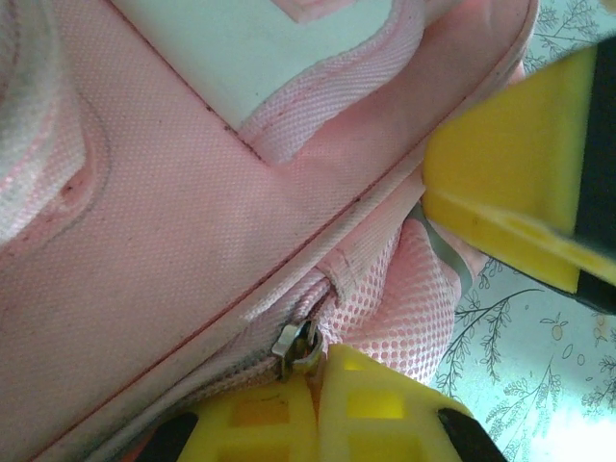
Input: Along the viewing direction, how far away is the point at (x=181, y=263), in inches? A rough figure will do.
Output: approx. 3 in
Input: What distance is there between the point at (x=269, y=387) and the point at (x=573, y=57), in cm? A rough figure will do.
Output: approx. 8 cm
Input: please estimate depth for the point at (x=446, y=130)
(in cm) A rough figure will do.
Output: approx. 9 cm
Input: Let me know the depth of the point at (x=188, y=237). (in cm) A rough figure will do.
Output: approx. 7 cm
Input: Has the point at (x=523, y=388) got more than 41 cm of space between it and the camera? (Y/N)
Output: N
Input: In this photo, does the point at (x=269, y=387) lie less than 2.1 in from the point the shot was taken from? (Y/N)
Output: N
